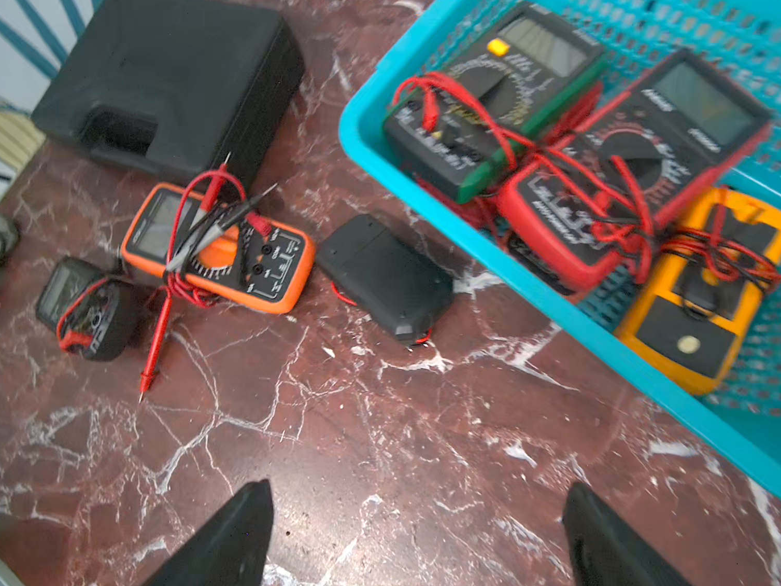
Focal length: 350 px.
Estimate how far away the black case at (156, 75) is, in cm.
37.4
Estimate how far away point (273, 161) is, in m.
0.383
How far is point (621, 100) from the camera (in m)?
0.249
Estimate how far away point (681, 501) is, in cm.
25.8
